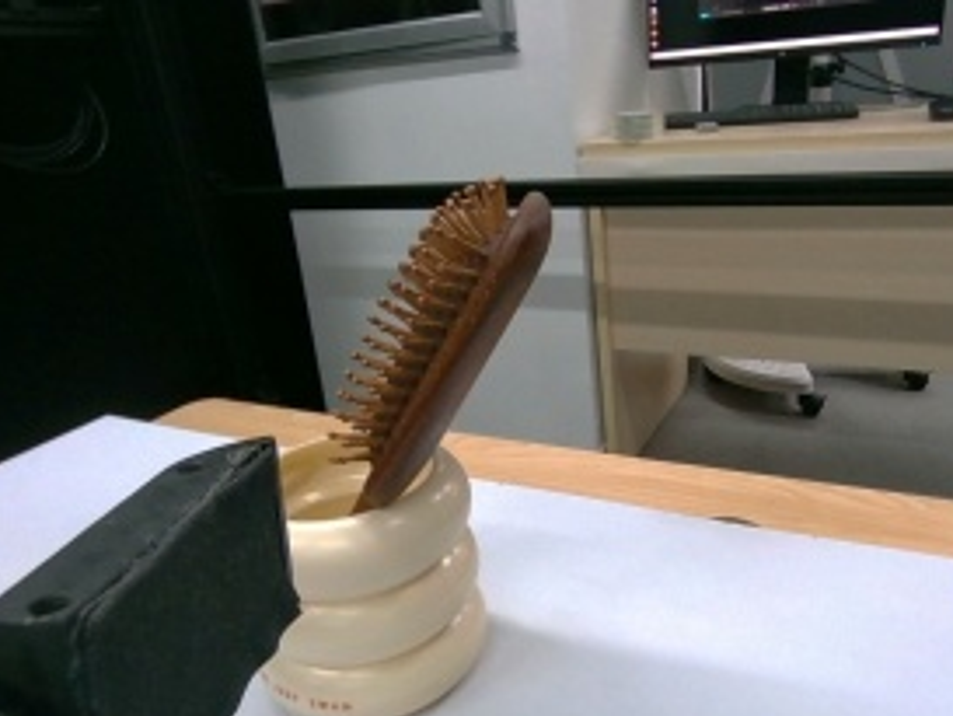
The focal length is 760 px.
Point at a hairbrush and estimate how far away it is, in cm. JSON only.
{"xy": [466, 274], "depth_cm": 24.8}
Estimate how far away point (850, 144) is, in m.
1.25
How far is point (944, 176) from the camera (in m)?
0.95
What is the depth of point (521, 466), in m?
0.56
